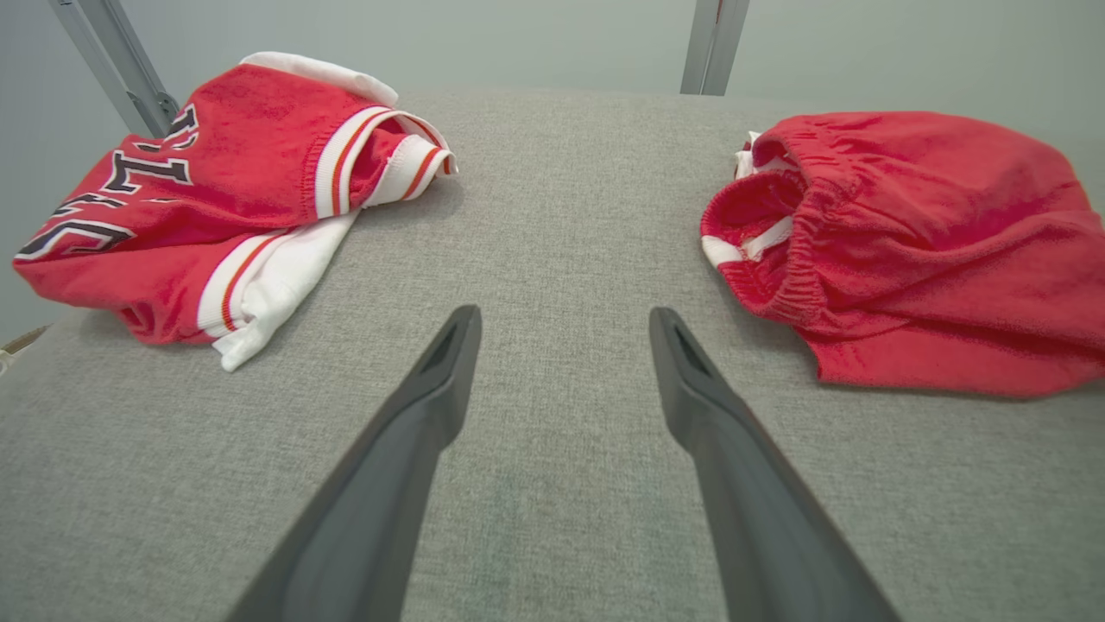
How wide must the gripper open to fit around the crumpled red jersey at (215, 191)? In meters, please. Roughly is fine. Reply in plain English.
The crumpled red jersey at (215, 191) is roughly 0.17 meters across.
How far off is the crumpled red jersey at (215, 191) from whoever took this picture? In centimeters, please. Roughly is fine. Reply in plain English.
Along the camera's viewing axis, the crumpled red jersey at (215, 191) is 20 centimeters out.
